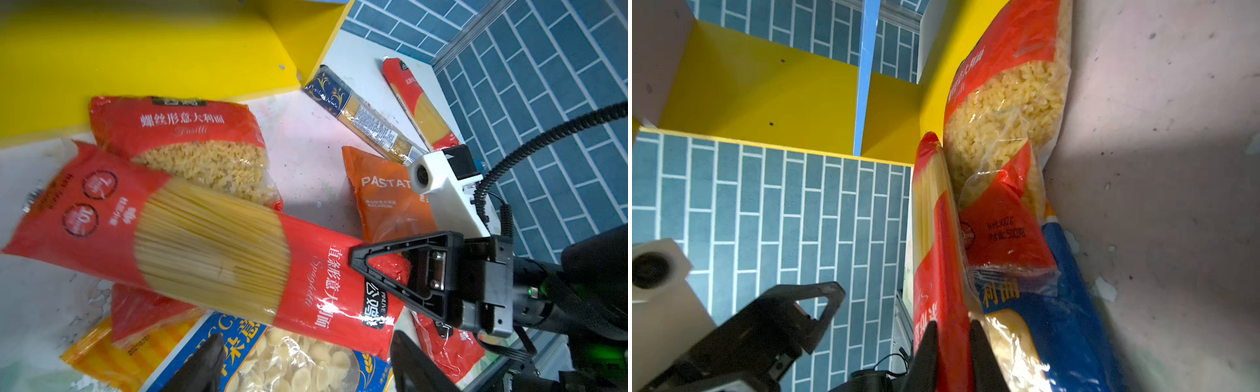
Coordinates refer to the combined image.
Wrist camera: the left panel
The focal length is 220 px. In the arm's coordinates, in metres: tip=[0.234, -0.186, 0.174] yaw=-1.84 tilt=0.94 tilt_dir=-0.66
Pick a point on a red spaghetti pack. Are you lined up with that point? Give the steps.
Red spaghetti pack: at (218, 244)
Going straight down, the gripper lands at: (240, 326)
Error right in the picture ≈ -0.031 m
Error up in the picture ≈ 0.055 m
Picture right, in the arm's axes = (cos(yaw), sin(yaw)) = (cos(-1.84), sin(-1.84)) = (-0.266, -0.964)
Picture up, in the arm's axes = (-sin(yaw), cos(yaw)) = (0.964, -0.266)
Move = error right × picture right + error up × picture up = -0.031 × (-0.266, -0.964) + 0.055 × (0.964, -0.266) = (0.061, 0.015) m
Target = tip + move = (0.234, -0.186) + (0.061, 0.015) = (0.295, -0.171) m
Length of the move = √(0.061² + 0.015²) = 0.063 m
Lined up (within 0.02 m)? 0.063 ≥ 0.02, so no
